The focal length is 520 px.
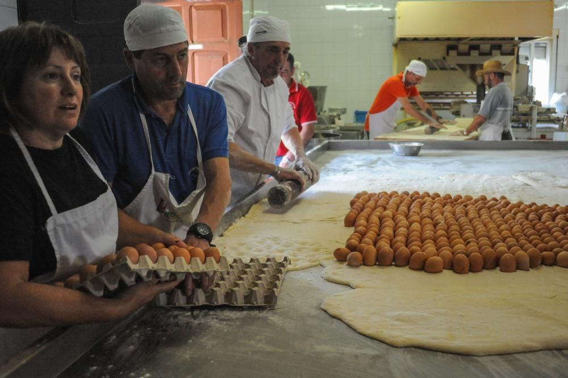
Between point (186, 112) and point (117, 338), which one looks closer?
point (117, 338)

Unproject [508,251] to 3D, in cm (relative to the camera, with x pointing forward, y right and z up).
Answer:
(160, 69, -19)

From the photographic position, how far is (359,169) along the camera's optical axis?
3498mm

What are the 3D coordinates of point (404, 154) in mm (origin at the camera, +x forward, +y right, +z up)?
(4082, 942, 267)

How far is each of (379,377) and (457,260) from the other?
67 cm

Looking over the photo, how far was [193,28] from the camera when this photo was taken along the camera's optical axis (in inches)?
205

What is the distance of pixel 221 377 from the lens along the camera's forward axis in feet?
3.20

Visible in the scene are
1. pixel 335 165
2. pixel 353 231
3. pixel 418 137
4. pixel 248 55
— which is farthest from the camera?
pixel 418 137

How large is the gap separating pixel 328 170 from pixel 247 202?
126 cm

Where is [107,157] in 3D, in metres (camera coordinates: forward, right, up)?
(1.69, -0.57, 0.10)

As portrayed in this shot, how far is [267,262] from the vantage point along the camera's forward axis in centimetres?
151

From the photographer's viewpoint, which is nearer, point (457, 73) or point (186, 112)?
point (186, 112)

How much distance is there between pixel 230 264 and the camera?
1450mm

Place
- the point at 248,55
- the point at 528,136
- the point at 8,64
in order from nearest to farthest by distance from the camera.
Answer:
the point at 8,64, the point at 248,55, the point at 528,136

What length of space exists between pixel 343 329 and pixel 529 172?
236 centimetres

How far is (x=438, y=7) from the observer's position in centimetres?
640

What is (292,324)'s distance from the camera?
120 centimetres

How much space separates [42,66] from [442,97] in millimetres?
6758

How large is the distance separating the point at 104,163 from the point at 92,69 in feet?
4.69

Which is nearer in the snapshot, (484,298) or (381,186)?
(484,298)

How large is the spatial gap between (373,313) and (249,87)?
5.69 ft

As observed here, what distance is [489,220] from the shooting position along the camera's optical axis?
194 cm

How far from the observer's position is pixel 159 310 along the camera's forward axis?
1230 mm
